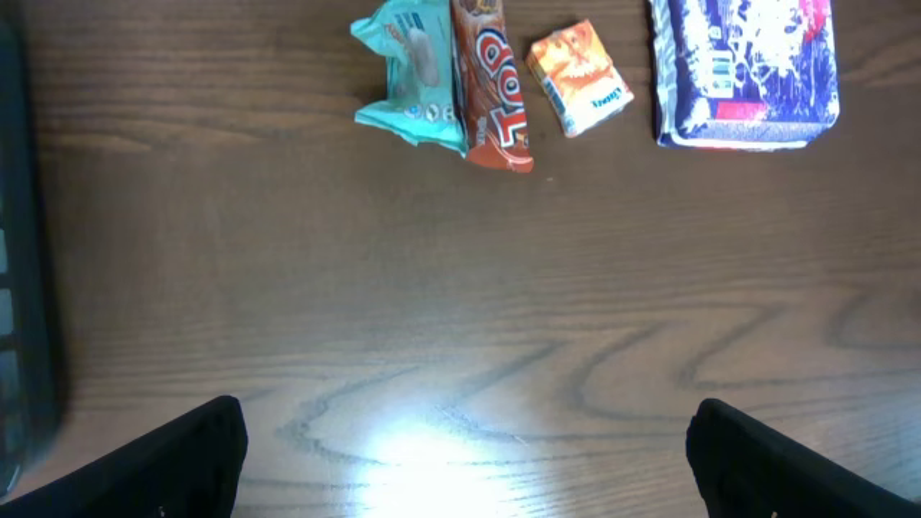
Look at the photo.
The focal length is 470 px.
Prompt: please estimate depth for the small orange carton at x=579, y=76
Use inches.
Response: That's 13.4 in.

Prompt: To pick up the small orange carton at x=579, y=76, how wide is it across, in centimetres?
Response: roughly 5.4 cm

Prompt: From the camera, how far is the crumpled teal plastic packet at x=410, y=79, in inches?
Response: Approximately 12.6 in.

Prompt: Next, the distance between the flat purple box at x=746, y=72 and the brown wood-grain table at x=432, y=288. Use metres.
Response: roughly 0.272 m

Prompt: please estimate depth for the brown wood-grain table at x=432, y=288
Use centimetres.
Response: The camera is 35.4 cm from the brown wood-grain table at x=432, y=288.

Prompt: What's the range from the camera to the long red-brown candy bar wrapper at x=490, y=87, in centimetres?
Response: Roughly 33.0 cm from the viewpoint.

